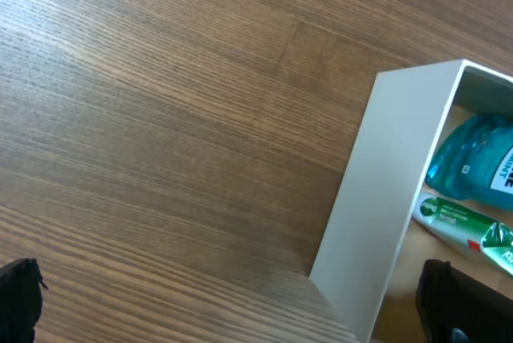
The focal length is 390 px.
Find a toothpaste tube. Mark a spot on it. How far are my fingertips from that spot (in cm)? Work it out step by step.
Where the fingertips would meet: at (227, 279), depth ≈ 9.5 cm
Toothpaste tube: at (474, 232), depth ≈ 26.0 cm
Ahead = object depth - fingertip depth = 26.0 - 9.5 = 16.5 cm
Right of the fingertips ≈ 16.4 cm
Down from the fingertips ≈ 2.8 cm
Distance = √(ahead² + right² + down²) = √(16.5² + 16.4² + 2.8²) = 23.4 cm
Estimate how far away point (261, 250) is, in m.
0.329
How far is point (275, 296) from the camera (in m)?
0.333
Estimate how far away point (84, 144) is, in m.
0.303
